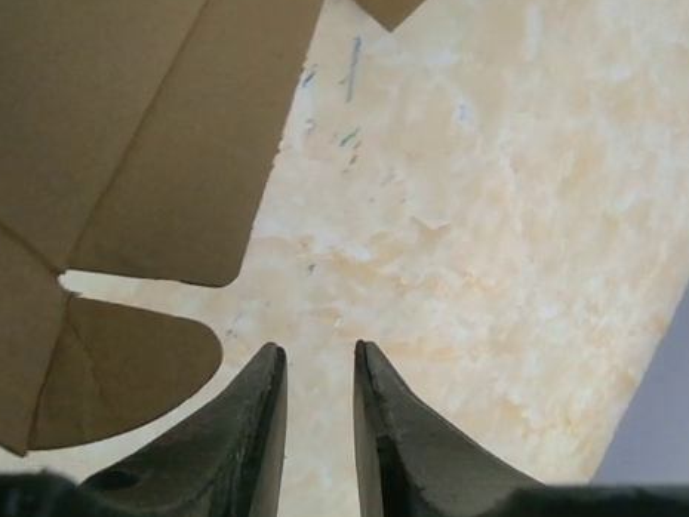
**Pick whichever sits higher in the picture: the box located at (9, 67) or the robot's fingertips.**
the box located at (9, 67)

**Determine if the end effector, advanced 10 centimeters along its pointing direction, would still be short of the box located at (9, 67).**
nope

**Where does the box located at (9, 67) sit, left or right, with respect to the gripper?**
left

